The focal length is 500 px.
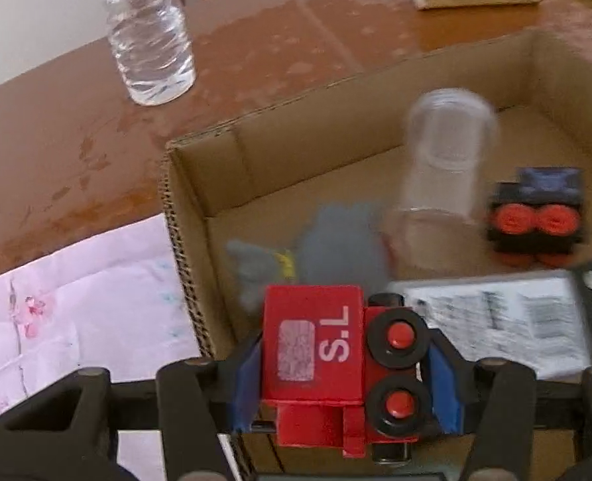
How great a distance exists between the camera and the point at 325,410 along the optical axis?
0.441ft

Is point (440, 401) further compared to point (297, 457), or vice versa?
point (297, 457)

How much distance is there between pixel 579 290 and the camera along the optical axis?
0.680 ft

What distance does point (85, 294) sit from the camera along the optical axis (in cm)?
28.1

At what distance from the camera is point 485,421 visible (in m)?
0.07

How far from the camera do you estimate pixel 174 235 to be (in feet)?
0.69

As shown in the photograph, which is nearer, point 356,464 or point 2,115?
point 356,464

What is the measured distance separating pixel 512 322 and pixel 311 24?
0.35 m

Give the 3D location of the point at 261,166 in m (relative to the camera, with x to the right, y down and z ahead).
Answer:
(-0.020, -0.041, 0.278)

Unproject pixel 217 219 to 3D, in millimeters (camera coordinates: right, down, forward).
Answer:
(-46, -12, 288)

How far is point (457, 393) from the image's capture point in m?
0.10

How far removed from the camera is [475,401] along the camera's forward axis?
0.317ft

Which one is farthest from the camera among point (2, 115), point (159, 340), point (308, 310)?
point (2, 115)

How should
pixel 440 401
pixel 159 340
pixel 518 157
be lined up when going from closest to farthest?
1. pixel 440 401
2. pixel 159 340
3. pixel 518 157

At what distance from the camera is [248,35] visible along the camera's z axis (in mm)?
438

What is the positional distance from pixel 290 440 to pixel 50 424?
71 millimetres

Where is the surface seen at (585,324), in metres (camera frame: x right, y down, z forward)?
(0.127, 0.038, 0.190)

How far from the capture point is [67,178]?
35.7cm

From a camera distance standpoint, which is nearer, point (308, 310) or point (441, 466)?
point (308, 310)

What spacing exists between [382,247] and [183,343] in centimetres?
11.8

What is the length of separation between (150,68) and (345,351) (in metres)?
0.31

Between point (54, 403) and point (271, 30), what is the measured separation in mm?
422

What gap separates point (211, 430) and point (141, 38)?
0.34m
